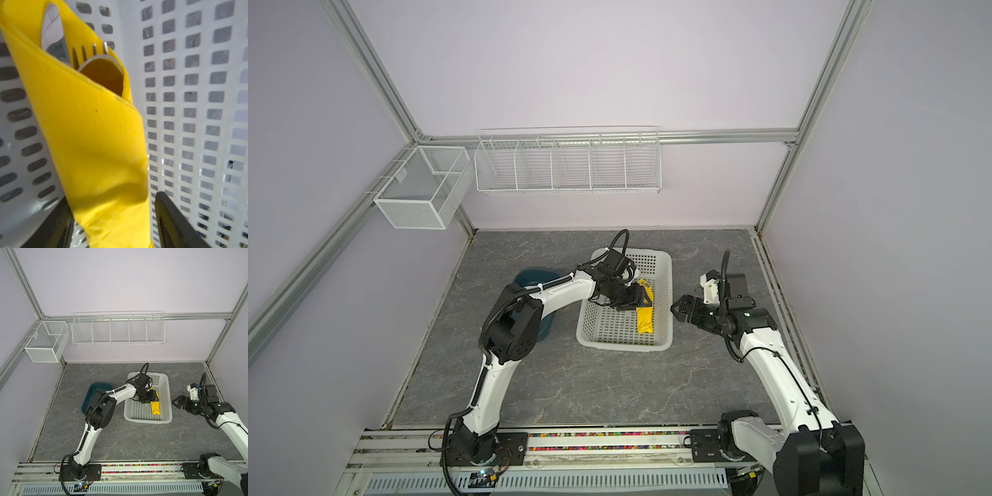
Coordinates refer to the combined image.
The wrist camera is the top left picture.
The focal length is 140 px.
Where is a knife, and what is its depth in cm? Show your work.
Location: (51, 28)
Edges: (40, 37), (64, 32)
Apparent span = √((64 − 40)² + (37 − 32)²) = 25 px
True span ≈ 1.1 cm
Distance = focal length × true span / apparent span = 140 × 1.1 / 25 = 6.2 cm
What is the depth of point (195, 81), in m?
0.085
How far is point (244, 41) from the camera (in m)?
0.067
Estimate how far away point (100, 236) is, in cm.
8.7
